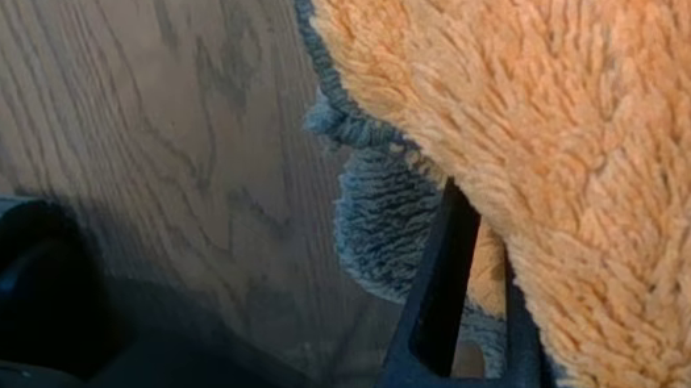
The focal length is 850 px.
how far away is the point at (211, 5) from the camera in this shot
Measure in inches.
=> 19.1 inches
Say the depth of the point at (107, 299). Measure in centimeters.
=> 60.3 centimeters
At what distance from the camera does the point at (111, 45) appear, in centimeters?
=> 51.3 centimeters
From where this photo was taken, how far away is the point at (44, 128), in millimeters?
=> 552 millimeters
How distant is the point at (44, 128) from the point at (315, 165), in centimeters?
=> 16.5 centimeters
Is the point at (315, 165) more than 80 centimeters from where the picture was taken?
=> no
